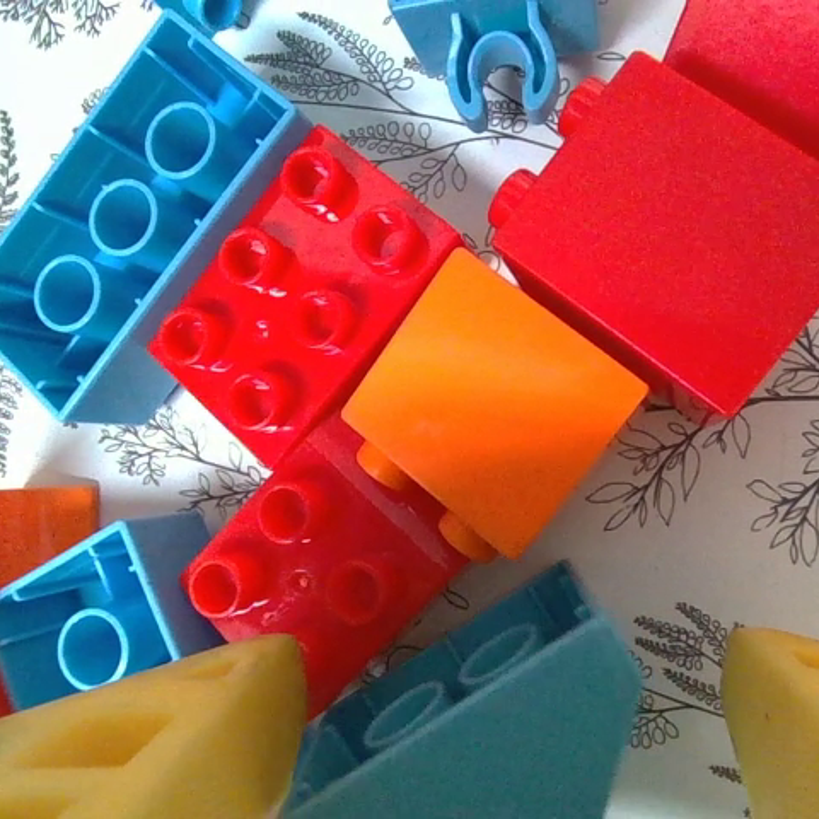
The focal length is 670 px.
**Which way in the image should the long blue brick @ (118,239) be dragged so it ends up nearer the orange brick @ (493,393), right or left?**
right

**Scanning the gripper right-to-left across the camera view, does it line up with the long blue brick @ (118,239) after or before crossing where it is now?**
after

